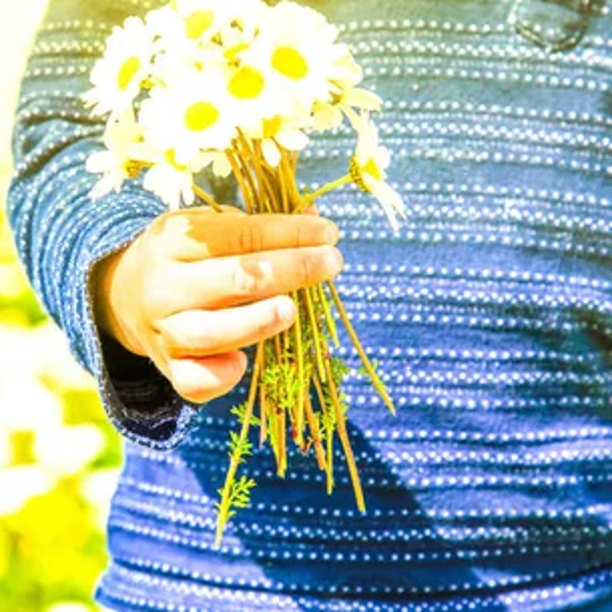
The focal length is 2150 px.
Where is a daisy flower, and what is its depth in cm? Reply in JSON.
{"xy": [374, 167], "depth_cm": 74.4}
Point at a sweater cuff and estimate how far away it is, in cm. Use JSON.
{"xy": [117, 364], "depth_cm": 82.6}
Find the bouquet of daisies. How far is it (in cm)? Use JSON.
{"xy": [251, 133], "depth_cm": 69.6}
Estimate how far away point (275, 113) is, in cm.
69.1
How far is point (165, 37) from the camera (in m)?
0.709
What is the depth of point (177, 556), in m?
0.910
